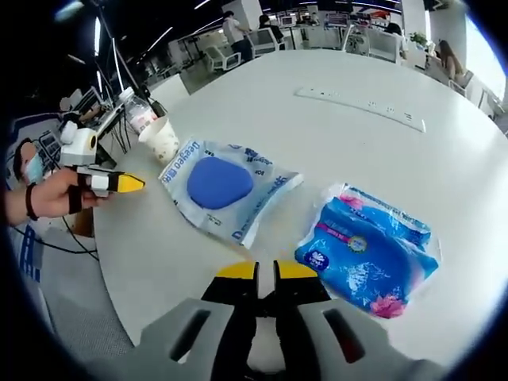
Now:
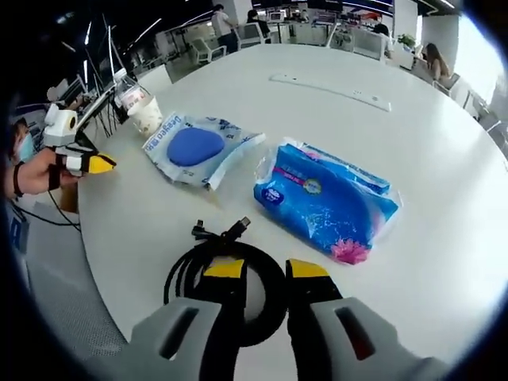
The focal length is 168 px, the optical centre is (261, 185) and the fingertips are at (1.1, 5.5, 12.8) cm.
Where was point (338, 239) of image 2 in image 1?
[377, 295]
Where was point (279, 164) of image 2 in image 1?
[322, 220]
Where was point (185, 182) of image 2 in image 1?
[212, 234]
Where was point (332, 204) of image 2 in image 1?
[376, 260]
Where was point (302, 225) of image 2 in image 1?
[346, 288]
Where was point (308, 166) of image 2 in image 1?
[355, 224]
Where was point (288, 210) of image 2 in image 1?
[332, 275]
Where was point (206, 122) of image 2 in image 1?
[229, 151]
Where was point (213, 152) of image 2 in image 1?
[242, 193]
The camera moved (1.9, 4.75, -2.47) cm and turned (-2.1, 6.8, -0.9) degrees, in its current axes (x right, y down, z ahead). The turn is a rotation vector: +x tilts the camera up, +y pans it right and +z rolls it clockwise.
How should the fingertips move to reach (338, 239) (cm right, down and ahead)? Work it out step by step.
In image 1: (377, 295)
Lens distortion: too large to triangulate
Depth: about 13.6 cm
Right of the camera: about 7.0 cm
Down from the camera: about 4.9 cm
From the fingertips = (right, down, depth) - fingertips = (7.0, 4.9, 13.6) - (1.1, 5.5, 12.8) = (5.9, -0.6, 0.8) cm
Would the fingertips close on that exact spot? no
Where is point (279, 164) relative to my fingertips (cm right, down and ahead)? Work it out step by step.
In image 1: (322, 220)
Lens distortion: small
Corrected for the turn = (322, 220) rotated by (2.1, -6.8, 0.9) degrees = (299, 213)
Shift in y = 213 - 164 = 49 px
Pixels from centre = 213 - 185 = 28 px
Depth = (focal length * move down - pixels from centre * move ahead) / shift = (168 * 4.75 - 28 * (-2.47)) / 49 = (798 - (-69.16)) / 49 = 867.16 / 49 = 17.7 cm
Right of the camera = (x - centre x) * depth / focal length = (279 - 261) * 17.7 / 168 = 1.9 cm
Down from the camera = (y - centre y) * depth / focal length = (164 - 185) * 17.7 / 168 = -2.2 cm
From the fingertips = (right, down, depth) - fingertips = (1.9, -2.2, 17.7) - (1.1, 5.5, 12.8) = (0.8, -7.7, 4.9) cm
Would the fingertips close on that exact spot? no
